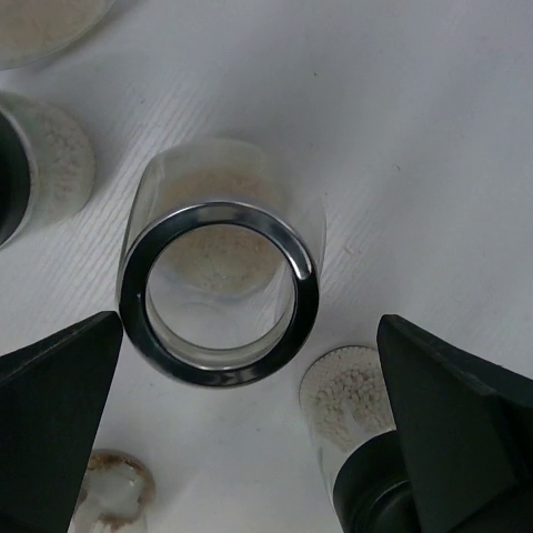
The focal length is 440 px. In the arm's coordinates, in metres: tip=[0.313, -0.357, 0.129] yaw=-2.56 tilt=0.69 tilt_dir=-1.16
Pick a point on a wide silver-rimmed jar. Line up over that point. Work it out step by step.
Wide silver-rimmed jar: pixel (223, 247)
Going straight down, the gripper lands at: (230, 267)
Gap right in the image ≈ -0.003 m
Gap up in the image ≈ 0.012 m
Image right, in the arm's axes = (cos(yaw), sin(yaw)) = (cos(-2.56), sin(-2.56)) = (-0.836, -0.549)
Image up, in the arm's axes = (-sin(yaw), cos(yaw)) = (0.549, -0.836)
Move = gap right × image right + gap up × image up = -0.003 × (-0.836, -0.549) + 0.012 × (0.549, -0.836) = (0.009, -0.008) m
New position = tip + move = (0.313, -0.357) + (0.009, -0.008) = (0.322, -0.365) m
Length of the move = √(0.009² + (-0.008)²) = 0.012 m
Lined up before moving (within 0.02 m)? 0.012 < 0.02, so yes
